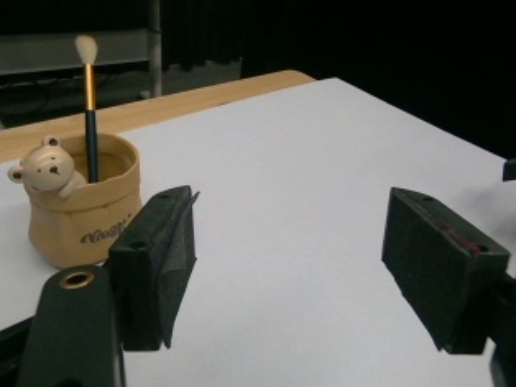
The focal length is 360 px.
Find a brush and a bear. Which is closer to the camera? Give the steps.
Brush: pixel (86, 46), depth ≈ 26.5 cm
Bear: pixel (45, 171), depth ≈ 20.9 cm
Depths: 20.9 < 26.5
Closer: bear
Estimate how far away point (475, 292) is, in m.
0.070
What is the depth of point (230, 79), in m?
2.390
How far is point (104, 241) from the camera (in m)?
0.265
